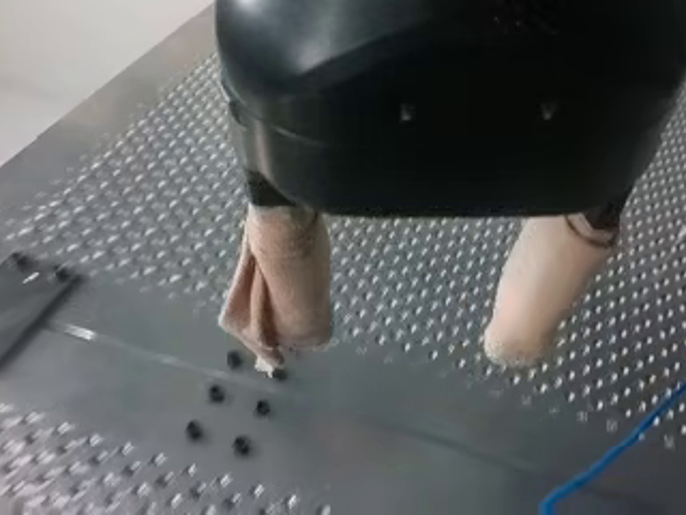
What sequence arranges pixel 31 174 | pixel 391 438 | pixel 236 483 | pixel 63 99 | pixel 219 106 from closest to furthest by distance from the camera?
pixel 236 483, pixel 391 438, pixel 31 174, pixel 219 106, pixel 63 99

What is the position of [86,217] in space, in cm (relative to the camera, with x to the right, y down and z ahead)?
(-20.2, -3.1, 53.1)

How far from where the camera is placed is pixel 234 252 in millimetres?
520

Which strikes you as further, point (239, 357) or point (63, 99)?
point (63, 99)

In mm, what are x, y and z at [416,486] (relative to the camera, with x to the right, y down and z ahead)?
(45, 138, 388)

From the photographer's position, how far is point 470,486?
391 mm

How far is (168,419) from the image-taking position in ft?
1.325

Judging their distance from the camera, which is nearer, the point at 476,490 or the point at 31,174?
the point at 476,490

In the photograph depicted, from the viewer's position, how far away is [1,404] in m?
0.399

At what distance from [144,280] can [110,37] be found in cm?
124.5

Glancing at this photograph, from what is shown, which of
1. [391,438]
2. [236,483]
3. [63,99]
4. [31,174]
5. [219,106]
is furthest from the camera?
[63,99]

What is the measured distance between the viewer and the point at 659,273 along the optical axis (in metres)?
0.564

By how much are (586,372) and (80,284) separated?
1.221 feet

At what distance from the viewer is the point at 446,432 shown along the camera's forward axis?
0.419m

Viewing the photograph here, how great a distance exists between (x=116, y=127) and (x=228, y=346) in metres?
0.287

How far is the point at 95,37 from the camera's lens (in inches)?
61.68

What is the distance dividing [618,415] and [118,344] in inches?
13.55

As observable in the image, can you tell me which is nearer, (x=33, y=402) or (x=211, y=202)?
(x=33, y=402)

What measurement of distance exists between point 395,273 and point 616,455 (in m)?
0.215

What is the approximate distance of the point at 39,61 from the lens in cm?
167.2

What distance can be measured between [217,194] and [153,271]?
0.345 ft

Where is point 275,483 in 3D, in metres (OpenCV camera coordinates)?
(-0.039, 0.132, 0.379)

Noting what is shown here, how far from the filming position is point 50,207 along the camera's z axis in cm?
53.4
